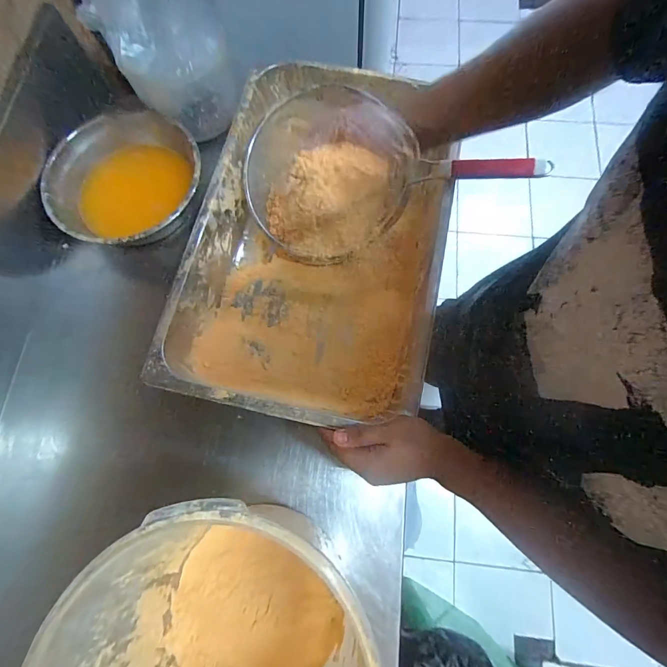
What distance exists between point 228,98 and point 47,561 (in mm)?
783

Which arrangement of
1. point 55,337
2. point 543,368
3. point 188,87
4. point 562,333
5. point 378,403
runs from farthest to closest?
point 55,337, point 188,87, point 378,403, point 543,368, point 562,333

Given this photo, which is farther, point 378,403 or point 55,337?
point 55,337

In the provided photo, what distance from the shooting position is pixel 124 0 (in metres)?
0.595

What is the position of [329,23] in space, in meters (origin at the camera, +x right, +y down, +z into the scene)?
(-0.008, -0.556, 0.678)

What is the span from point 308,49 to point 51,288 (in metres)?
0.639

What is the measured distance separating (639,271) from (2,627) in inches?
31.64

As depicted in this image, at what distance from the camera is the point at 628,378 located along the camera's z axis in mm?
226

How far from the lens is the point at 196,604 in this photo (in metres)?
0.457

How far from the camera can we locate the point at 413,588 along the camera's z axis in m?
1.232

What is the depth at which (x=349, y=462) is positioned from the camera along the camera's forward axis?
42.1 cm

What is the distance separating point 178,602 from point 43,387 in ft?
1.385

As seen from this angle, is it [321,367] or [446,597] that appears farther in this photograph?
[446,597]

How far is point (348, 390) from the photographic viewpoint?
545 millimetres

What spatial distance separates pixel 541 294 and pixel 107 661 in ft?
1.659

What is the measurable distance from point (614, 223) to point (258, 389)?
17.33 inches

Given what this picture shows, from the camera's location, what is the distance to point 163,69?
0.552 meters

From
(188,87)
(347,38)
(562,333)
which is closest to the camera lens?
(562,333)

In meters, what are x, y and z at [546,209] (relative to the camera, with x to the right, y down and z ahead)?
(0.362, -0.212, 0.645)

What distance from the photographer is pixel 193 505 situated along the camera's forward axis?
297 millimetres

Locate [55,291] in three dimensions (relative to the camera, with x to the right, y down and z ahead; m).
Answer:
(-0.469, -0.071, 0.638)

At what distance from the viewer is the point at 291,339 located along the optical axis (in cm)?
57.3

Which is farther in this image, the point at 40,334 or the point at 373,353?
the point at 40,334
